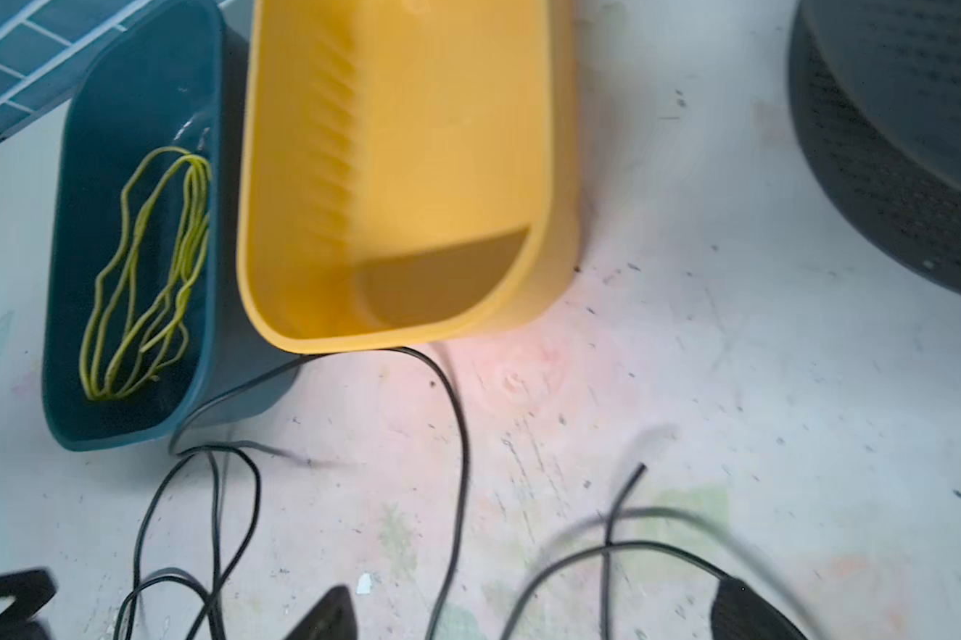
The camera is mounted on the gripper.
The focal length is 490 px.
1. Suppose the picture is shown in a mirror. Does the dark blue bin seen at (x=162, y=88) then appear on the left?
No.
2. If the camera pans left, will the dark blue bin seen at (x=162, y=88) drift toward the middle of the frame?
Yes.
